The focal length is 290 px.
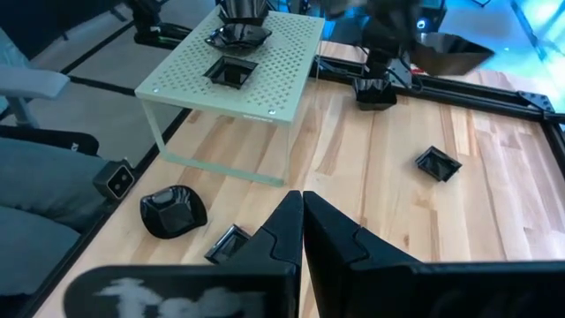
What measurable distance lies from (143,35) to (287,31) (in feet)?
1.486

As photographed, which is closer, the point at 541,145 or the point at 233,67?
the point at 233,67

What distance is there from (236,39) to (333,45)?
0.416m

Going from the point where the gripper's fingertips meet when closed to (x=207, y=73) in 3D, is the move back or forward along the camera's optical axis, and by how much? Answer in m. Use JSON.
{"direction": "forward", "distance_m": 0.311}

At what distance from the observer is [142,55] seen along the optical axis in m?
2.348

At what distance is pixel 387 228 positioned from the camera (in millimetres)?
444

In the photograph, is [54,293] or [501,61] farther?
[501,61]

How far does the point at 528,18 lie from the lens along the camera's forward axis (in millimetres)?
3021

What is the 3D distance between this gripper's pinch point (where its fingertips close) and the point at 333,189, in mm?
390

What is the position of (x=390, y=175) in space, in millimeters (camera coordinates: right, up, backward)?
(196, -33, -511)

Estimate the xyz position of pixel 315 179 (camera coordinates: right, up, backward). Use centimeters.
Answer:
(6.1, -4.0, -50.1)

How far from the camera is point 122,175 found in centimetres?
44.7

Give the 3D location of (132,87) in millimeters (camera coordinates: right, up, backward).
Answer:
(-1065, 497, -2052)

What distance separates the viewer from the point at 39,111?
1843 mm

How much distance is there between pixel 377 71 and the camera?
25.37 inches

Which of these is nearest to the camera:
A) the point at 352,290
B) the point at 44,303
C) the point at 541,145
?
the point at 352,290

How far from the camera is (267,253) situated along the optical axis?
61 millimetres

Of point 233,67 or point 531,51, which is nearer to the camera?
point 233,67

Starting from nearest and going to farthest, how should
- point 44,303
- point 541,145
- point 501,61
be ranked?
1. point 44,303
2. point 541,145
3. point 501,61

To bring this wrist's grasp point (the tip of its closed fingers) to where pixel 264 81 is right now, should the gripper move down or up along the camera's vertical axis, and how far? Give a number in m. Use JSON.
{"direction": "up", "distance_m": 0.130}

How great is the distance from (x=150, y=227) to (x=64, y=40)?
9.481ft

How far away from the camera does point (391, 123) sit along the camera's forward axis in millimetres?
603

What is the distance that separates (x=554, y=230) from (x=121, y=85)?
2355 millimetres

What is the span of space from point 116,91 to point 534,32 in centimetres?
385.2

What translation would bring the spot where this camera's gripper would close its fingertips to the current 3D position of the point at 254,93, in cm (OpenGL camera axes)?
(-4.8, 10.9, -30.1)

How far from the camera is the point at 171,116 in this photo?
59.4cm

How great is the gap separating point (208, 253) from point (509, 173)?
21.49 inches
